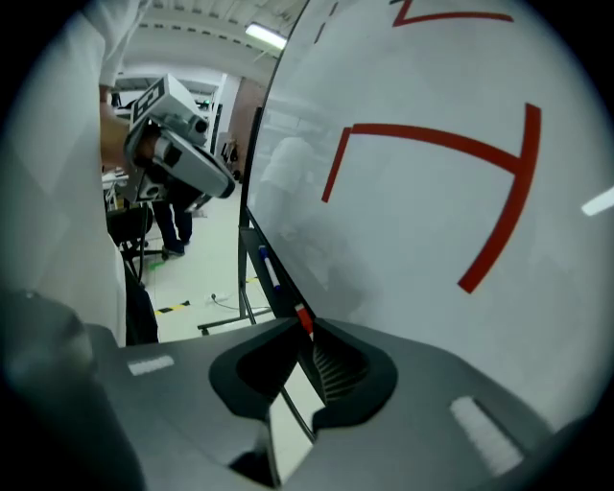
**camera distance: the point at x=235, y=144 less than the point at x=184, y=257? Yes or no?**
no

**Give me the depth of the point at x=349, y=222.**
The point at x=349, y=222 sits about 5.0 in away.

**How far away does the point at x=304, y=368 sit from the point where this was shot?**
5.2 in or so.

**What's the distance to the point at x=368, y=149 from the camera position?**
I'd say 4.1 in.

